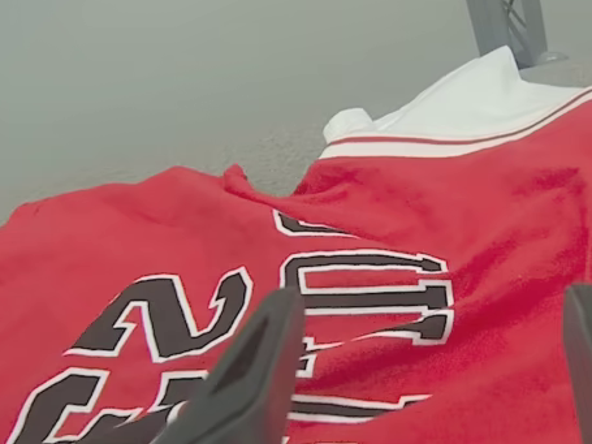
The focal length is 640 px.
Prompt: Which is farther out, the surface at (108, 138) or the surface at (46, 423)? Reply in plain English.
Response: Of the surface at (108, 138) and the surface at (46, 423), the one farther from the camera is the surface at (108, 138).

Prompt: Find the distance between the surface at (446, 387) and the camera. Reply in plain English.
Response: The depth at the surface at (446, 387) is 18.0 cm.

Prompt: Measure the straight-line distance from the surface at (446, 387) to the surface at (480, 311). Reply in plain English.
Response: In the real scene, the surface at (446, 387) and the surface at (480, 311) are separated by 2.7 cm, point to point.

